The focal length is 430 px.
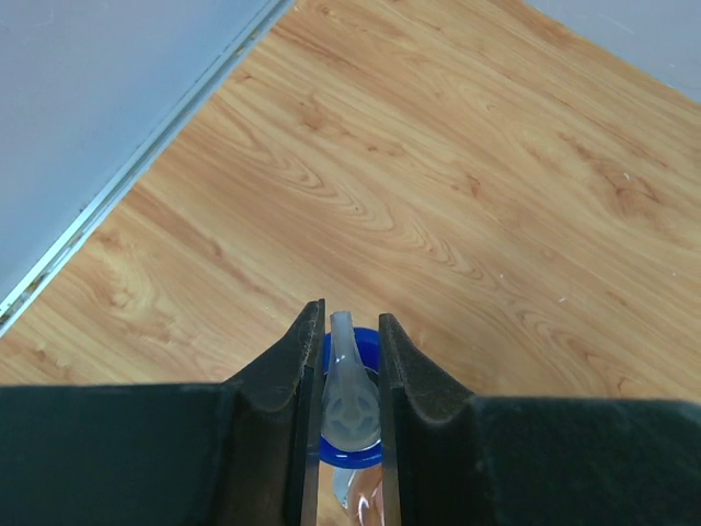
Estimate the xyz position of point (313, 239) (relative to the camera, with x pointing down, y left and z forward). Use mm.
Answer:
(-27, 43, 427)

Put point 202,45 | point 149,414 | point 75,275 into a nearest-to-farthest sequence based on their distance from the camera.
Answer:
point 149,414 < point 75,275 < point 202,45

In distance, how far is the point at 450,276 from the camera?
1.391 ft

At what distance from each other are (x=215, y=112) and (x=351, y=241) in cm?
20.3

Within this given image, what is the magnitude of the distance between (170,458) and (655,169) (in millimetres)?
560

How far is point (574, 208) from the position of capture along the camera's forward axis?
44.6 centimetres

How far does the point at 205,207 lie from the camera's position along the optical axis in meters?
0.429

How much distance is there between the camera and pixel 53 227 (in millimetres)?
441

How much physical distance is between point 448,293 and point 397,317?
0.185ft

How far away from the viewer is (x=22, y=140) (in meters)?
0.361

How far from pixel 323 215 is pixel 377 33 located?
8.97 inches

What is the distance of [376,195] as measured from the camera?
44.0 cm

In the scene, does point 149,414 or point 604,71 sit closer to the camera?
point 149,414

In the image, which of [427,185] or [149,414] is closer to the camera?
[149,414]

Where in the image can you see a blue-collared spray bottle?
[348, 400]

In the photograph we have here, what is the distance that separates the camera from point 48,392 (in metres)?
0.034

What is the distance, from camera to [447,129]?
1.512ft

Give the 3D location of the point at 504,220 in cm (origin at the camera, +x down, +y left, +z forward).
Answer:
(-4.8, -15.1, 44.0)
